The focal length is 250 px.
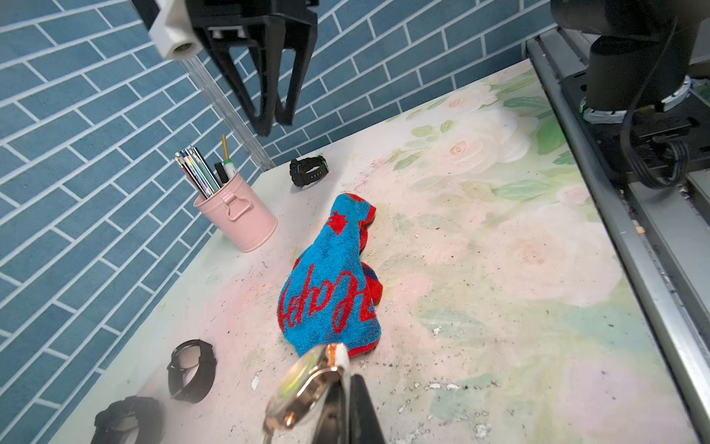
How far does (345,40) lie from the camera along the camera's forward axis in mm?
537

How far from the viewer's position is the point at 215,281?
0.44 metres

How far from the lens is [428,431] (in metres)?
0.16

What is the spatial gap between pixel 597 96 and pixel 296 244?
38.3cm

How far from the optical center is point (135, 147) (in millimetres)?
558

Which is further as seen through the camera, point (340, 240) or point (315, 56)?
point (315, 56)

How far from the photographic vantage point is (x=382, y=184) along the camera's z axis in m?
0.39

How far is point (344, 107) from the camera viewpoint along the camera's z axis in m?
0.64

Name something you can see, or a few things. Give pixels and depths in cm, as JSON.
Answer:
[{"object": "blue cloth", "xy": [330, 292], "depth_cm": 20.8}]

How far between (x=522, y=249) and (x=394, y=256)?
4.59 inches

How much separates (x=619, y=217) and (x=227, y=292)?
46.4 cm

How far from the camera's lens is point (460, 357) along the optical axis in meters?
0.18

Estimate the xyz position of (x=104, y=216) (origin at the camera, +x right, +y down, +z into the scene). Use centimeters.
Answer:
(-48.9, -4.3, 50.1)

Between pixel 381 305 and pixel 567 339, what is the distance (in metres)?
0.14

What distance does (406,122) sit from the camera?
491mm

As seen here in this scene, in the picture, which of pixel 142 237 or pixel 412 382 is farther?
pixel 142 237

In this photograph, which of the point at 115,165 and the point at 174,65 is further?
the point at 174,65

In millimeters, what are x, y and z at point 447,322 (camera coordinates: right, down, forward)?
(82, 64, 202)
